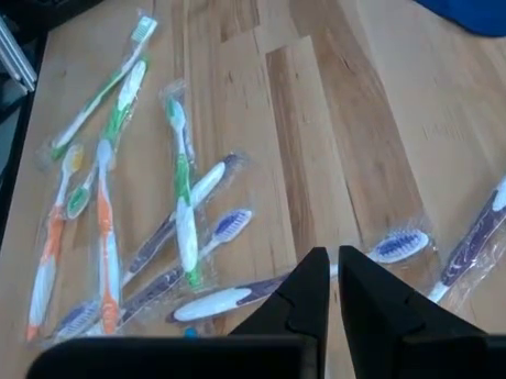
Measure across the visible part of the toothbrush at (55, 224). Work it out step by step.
True span ≈ 18.2 cm
Endpoints: (30, 339), (74, 145)
Span in pixels = √((74 − 30)² + (339 − 145)²) = 199 px
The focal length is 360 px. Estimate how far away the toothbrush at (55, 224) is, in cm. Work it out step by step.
Depth = focal length × true span / span in pixels = 360 × 18.2 / 199 = 32.9 cm
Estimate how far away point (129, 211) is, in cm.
30.7
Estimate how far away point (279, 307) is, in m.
0.067
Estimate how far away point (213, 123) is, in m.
0.311
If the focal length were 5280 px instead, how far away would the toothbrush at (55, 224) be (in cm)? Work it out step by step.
Depth = focal length × true span / span in pixels = 5280 × 18.2 / 199 = 482.9 cm
